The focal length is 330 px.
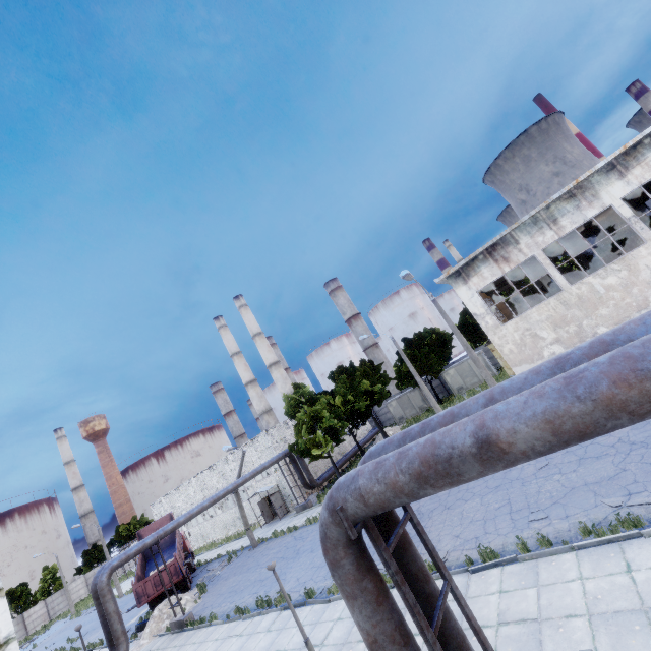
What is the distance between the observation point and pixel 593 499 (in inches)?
389

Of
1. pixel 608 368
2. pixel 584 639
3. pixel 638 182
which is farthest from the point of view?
pixel 638 182

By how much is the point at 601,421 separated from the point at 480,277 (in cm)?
1979

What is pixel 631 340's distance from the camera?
3350 mm

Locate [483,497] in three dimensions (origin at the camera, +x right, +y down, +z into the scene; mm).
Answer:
(6632, 7229, 13648)

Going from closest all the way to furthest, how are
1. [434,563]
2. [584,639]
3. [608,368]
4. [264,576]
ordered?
[608,368] < [434,563] < [584,639] < [264,576]

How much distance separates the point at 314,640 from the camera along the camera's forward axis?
11.0 m

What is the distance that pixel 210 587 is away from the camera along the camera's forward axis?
23.3 meters

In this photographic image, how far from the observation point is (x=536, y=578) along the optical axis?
27.4ft

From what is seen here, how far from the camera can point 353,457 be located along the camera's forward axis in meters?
40.3

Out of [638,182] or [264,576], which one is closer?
[638,182]

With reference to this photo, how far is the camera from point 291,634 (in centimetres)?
1213

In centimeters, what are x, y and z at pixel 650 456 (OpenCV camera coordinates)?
(1027, 413, 1029)

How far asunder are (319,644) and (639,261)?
2213 centimetres

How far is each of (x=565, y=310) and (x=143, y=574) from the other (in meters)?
36.0

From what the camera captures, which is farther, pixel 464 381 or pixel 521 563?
pixel 464 381

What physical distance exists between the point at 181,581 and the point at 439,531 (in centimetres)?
2285

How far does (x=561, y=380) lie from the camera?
294cm

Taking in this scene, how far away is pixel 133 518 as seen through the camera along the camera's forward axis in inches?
2933

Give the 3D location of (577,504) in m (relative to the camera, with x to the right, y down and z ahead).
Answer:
(7.82, 5.54, 10.11)

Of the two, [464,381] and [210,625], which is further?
[464,381]

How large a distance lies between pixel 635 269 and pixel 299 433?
25.2 m

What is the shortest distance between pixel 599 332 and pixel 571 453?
836cm
